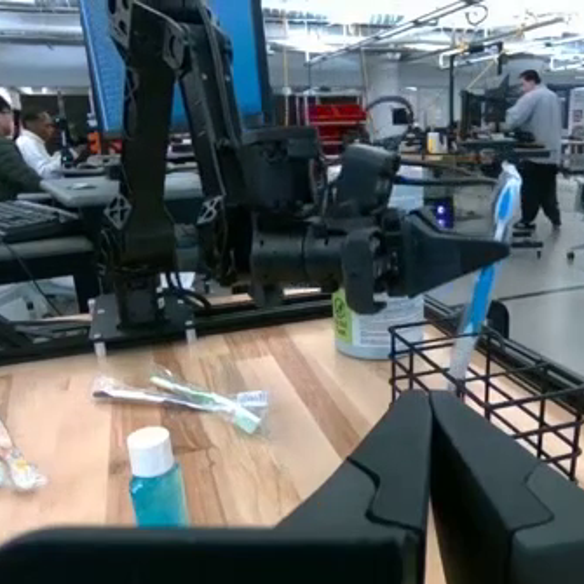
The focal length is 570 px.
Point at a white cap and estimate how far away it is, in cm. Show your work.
Pixel: (161, 461)
Edges: (130, 455), (171, 448)
Span in pixels = sqrt((171 - 130)**2 + (455 - 448)**2) = 42 px
Real span ~ 2.0 cm
Distance = focal length * real span / span in pixels = 570 * 2.0 / 42 = 27.1 cm
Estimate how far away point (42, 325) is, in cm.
72.6
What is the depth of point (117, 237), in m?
0.651
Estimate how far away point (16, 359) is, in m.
0.651
